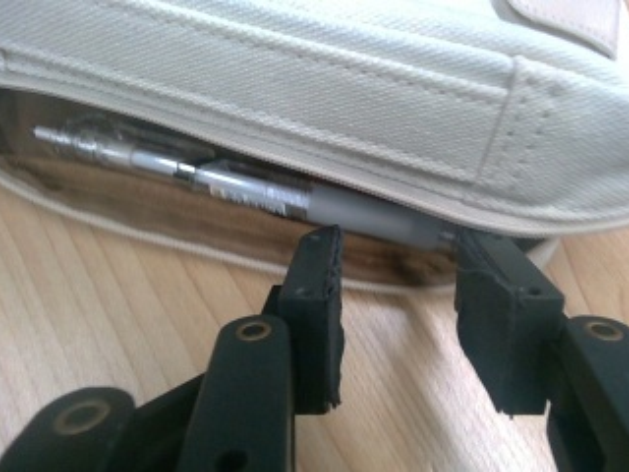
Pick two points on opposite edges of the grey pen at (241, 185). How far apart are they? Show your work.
Actual size ≈ 1.1 cm
Opposite edges: (237, 201), (247, 167)
Size in the image = sqrt((247 - 237)^2 + (201 - 167)^2) = 35 px
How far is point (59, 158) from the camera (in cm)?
13.3
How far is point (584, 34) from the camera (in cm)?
11.6
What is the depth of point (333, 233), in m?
0.096
